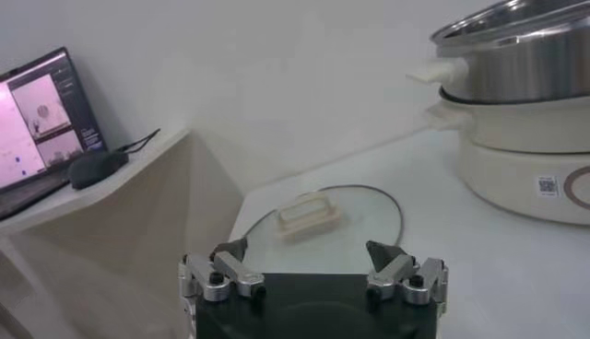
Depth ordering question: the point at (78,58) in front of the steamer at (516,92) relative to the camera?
No.
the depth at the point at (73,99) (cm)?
It's roughly 66.8 cm from the lens.
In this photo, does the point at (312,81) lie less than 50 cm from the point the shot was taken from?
No.
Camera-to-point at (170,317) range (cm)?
About 95.7 cm.
